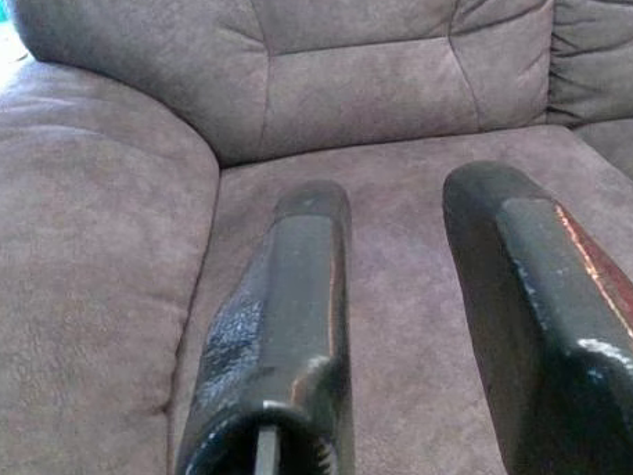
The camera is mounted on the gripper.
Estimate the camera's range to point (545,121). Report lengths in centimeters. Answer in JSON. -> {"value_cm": 74.9}
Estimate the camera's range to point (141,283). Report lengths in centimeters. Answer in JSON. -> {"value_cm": 44.7}
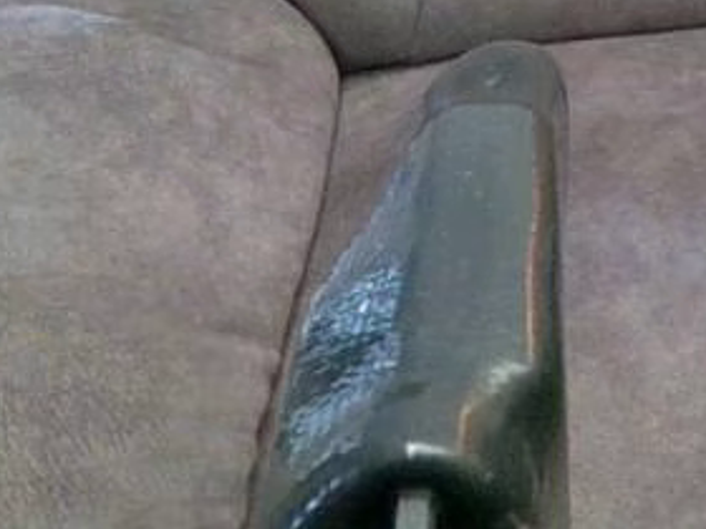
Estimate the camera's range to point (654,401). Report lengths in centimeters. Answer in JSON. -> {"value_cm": 44.3}
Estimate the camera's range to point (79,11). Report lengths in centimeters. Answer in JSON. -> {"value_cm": 58.4}
